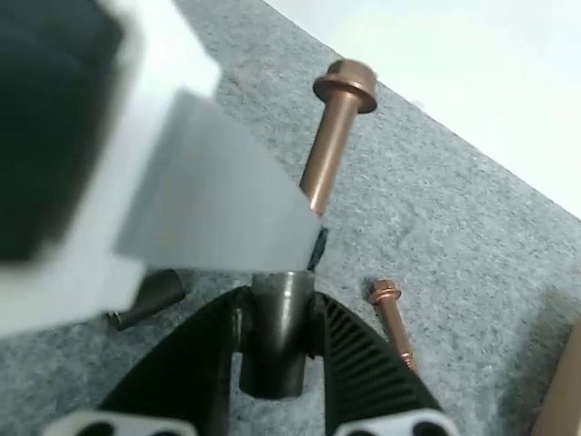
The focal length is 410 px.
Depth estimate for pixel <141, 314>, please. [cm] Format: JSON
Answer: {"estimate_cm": 18.6}
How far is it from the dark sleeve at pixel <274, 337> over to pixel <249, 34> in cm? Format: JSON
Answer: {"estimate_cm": 40.6}
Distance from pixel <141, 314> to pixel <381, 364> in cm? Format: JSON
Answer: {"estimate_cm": 13.4}
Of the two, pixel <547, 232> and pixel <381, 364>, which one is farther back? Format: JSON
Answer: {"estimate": "pixel <547, 232>"}
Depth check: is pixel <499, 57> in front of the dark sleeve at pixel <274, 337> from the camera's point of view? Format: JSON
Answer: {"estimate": false}
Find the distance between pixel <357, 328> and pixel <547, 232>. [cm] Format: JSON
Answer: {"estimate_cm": 33.2}
